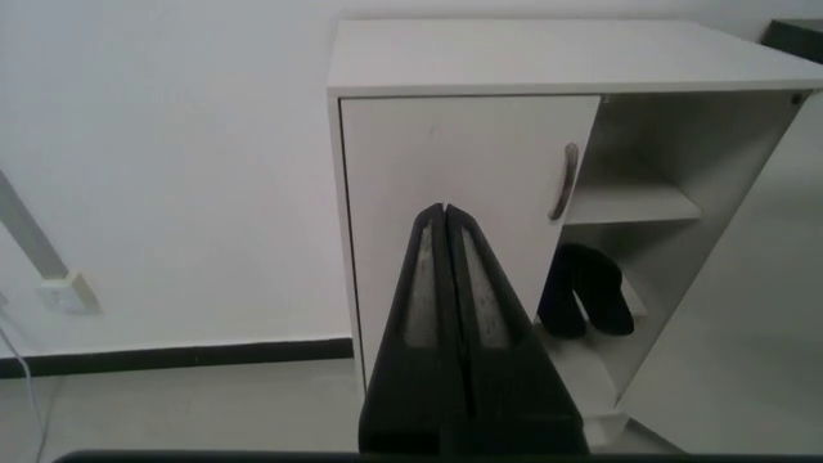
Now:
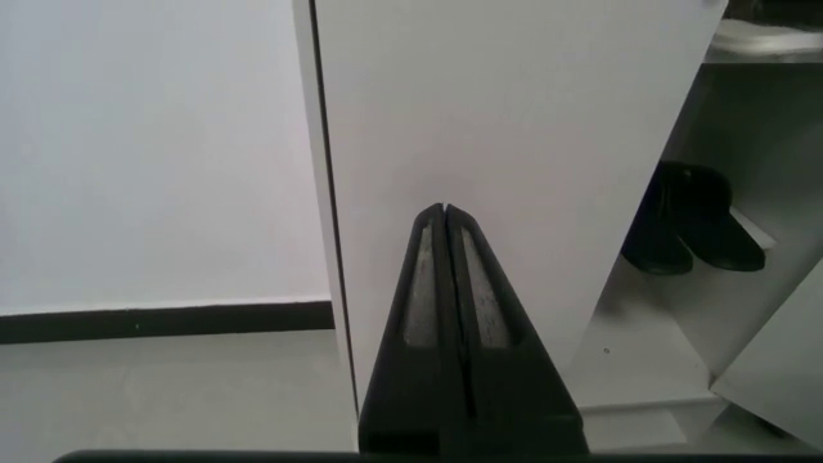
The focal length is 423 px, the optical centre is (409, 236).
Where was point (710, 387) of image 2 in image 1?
[615, 406]
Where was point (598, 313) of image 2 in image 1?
hidden
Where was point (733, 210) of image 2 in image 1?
[624, 286]
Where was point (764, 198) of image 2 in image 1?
[642, 281]
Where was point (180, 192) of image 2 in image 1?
[239, 267]
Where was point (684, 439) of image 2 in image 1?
[605, 441]
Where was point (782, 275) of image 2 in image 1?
[650, 335]
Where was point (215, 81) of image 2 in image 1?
[271, 201]
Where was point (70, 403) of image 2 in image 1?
[153, 417]
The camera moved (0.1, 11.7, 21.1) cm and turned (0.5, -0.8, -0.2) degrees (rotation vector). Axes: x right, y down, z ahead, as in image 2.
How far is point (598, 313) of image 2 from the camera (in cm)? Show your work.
Match in image 1: hidden, so can't triangulate
Depth by eye ≈ 58.5 cm
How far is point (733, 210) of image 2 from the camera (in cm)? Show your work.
Match in image 1: (624, 286)
Lens distortion: small
Corrected for the turn = (624, 286) rotated by (-0.5, 0.8, 0.2) degrees = (632, 291)
Parallax in x = 632 - 733 = -101 px
Pixels from centre = 632 - 409 = 223 px
Depth = (focal length * move right - pixels from centre * move ahead) / parallax = (423 * 0.1 - 223 * 21.1) / (-101) = (42.3 - 4705.3) / (-101) = -4663 / (-101) = 46.2 cm
